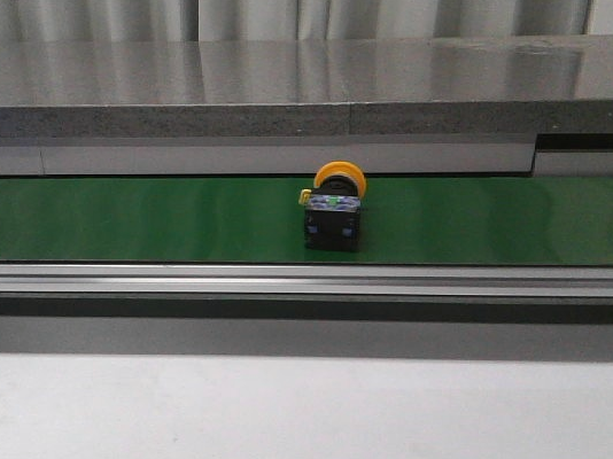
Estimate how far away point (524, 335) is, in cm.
39.1
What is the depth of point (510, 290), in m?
0.36
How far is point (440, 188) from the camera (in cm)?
46.1
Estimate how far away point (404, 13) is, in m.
1.23
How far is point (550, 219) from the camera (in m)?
0.40
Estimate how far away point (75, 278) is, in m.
0.37
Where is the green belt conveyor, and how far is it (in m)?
(208, 235), 0.391 m
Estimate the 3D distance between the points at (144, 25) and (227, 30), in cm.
20.0
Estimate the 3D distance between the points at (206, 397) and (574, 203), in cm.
30.6
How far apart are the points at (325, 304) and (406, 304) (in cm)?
6.2
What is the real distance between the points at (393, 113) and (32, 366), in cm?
46.2
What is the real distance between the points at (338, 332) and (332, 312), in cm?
2.5
